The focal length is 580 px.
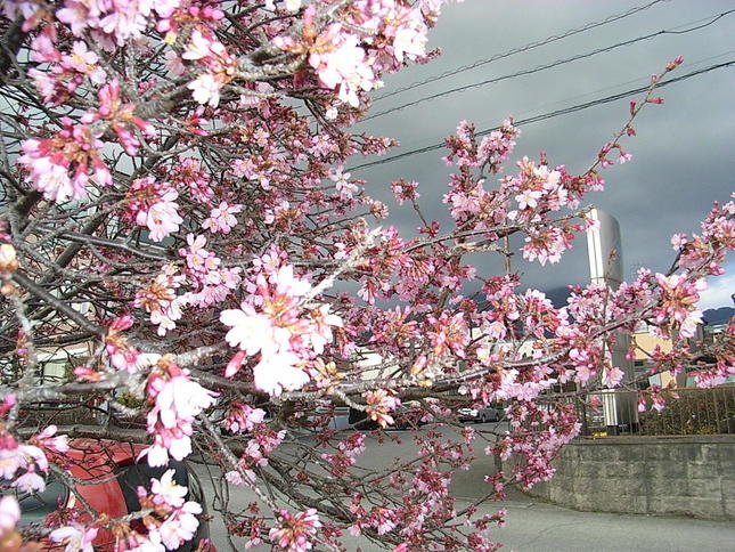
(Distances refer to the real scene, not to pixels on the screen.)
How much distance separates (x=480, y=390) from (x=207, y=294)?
1383mm

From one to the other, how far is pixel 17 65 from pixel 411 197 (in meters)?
3.24

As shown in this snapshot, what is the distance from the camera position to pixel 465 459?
520 centimetres

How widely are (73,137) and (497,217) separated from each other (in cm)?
272

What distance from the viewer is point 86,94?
98.5 inches

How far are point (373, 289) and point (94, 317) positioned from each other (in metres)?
2.43

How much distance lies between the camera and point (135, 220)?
2.35 meters

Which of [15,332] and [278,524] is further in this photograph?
[15,332]

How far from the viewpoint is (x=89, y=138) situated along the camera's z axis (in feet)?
4.81

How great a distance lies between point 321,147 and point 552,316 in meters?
2.30

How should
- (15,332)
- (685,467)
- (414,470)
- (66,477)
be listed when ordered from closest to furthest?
1. (66,477)
2. (15,332)
3. (414,470)
4. (685,467)

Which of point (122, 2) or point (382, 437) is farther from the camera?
point (382, 437)

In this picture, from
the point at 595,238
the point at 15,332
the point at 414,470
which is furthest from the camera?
the point at 595,238

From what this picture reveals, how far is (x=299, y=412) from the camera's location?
3500 millimetres

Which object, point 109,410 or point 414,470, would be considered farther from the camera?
point 414,470

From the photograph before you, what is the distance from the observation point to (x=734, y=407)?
8.45 metres

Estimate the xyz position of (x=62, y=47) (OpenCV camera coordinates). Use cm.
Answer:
(-167, -125, 314)

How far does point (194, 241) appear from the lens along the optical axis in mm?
2627

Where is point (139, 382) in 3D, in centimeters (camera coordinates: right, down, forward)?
(-57, 26, 143)

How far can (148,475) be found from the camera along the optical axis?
4082 mm

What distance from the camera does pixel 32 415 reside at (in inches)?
157

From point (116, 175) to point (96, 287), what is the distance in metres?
0.70

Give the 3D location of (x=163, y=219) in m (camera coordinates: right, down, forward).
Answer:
(-0.81, -0.22, 2.28)
